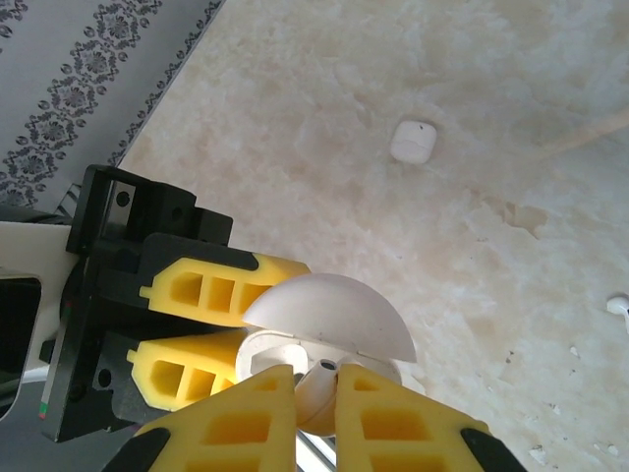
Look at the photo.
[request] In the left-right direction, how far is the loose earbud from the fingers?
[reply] 10.5 inches to the right
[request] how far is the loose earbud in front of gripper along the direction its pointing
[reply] 8.2 inches
